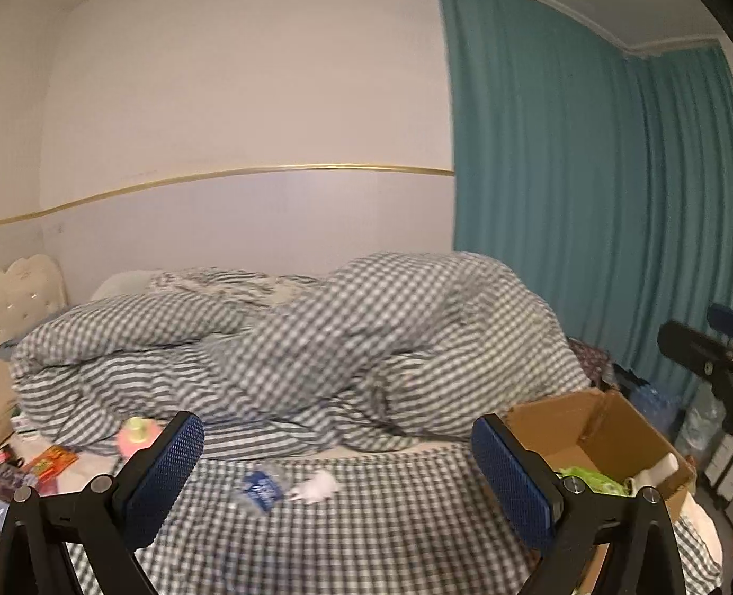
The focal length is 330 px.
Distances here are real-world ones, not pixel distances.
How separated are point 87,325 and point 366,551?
2.056 feet

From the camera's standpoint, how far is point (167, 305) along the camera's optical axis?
589mm

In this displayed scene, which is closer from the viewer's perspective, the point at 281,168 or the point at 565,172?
the point at 281,168

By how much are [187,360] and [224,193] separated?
2.985 feet

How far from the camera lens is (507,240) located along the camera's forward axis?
5.057 ft

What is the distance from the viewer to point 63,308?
3.631 ft

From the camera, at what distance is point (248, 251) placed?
1304 millimetres

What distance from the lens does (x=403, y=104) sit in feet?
4.037

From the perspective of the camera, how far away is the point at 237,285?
84.1 centimetres

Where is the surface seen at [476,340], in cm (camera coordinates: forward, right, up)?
(60.0, 21.2, -8.0)

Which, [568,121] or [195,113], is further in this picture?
[568,121]

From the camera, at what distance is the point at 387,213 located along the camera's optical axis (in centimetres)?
135.9

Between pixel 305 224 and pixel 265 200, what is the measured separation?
0.197 m

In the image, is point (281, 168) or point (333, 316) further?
point (281, 168)

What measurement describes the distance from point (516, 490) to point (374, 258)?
0.558m

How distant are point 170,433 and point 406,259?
579 mm

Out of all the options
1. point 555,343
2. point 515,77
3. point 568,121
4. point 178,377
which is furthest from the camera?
point 568,121

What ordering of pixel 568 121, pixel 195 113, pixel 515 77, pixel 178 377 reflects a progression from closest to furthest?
pixel 178 377
pixel 195 113
pixel 515 77
pixel 568 121

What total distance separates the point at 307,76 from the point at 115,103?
0.924 metres

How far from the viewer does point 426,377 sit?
1.803 ft

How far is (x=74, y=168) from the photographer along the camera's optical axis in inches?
40.14

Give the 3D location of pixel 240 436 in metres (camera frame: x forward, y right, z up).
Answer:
(0.527, -0.228, -0.254)

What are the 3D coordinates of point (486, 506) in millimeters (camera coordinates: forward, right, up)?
(431, 207, -335)
